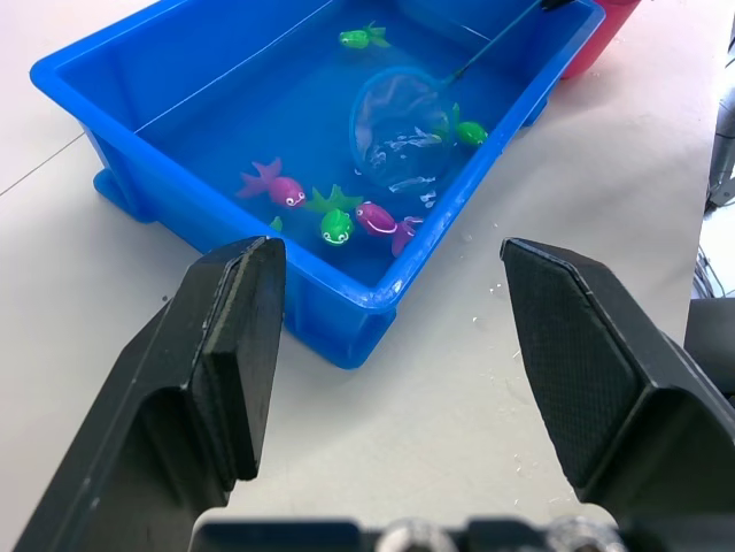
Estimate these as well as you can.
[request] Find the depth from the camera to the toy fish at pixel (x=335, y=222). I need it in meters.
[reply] Roughly 0.243 m.
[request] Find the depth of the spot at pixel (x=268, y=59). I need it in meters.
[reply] Roughly 0.296 m.
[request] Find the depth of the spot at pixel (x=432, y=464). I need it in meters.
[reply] Roughly 0.222 m.
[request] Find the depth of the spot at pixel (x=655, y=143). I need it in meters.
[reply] Roughly 0.389 m.
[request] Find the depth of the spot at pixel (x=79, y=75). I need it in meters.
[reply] Roughly 0.203 m.
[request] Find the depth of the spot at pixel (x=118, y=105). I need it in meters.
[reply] Roughly 0.230 m.
